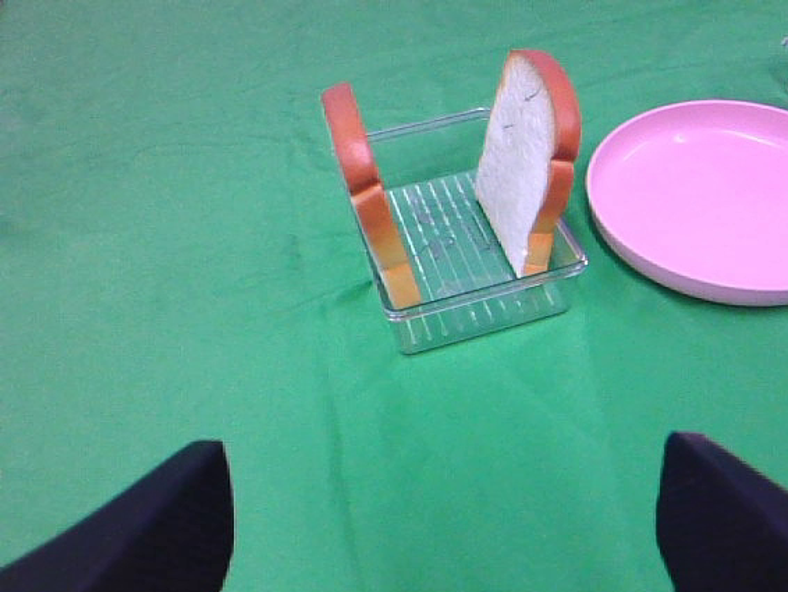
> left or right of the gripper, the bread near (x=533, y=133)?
right
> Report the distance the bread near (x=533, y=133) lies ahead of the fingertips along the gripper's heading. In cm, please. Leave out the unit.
34.0
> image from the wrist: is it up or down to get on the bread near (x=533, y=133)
up
